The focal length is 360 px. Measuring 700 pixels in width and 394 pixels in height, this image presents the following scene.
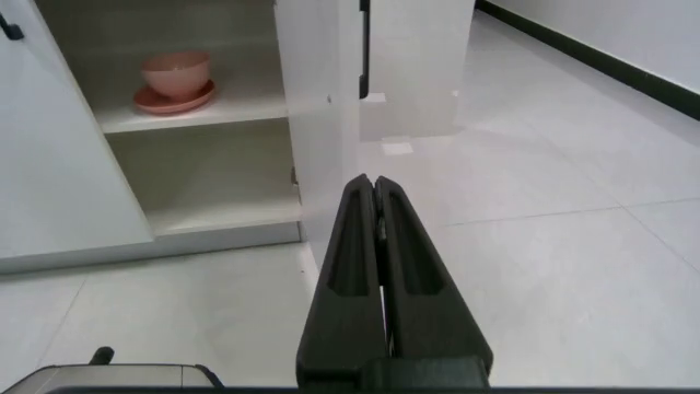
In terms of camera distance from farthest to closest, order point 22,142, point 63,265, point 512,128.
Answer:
1. point 512,128
2. point 63,265
3. point 22,142

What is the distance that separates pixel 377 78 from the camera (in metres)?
1.29

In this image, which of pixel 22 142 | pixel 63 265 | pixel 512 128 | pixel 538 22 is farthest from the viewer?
pixel 538 22

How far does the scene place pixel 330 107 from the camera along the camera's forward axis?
1.192ft

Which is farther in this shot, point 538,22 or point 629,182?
point 538,22

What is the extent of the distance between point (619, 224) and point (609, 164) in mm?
306

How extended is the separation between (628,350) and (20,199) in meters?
1.30

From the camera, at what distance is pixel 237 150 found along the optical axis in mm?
1054

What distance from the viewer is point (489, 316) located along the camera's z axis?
79.4 centimetres

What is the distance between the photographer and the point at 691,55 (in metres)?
1.32

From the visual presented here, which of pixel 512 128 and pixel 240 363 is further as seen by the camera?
pixel 512 128

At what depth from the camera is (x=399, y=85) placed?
1.33 metres

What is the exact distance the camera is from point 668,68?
1.40 m

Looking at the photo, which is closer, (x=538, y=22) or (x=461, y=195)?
(x=461, y=195)

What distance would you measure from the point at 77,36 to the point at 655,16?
2.06 metres

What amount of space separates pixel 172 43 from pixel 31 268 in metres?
0.72

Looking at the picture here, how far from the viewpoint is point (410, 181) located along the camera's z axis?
116.7cm

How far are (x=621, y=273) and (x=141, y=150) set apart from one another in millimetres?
1351

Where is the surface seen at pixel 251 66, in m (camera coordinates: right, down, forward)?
(-0.236, -0.323, 0.872)

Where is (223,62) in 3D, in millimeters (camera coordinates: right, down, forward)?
(-310, -339, 892)

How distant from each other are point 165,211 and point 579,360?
3.251 feet

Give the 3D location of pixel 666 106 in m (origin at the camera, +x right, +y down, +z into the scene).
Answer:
(1.333, -0.383, 1.472)

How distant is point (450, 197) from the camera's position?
3.615 feet
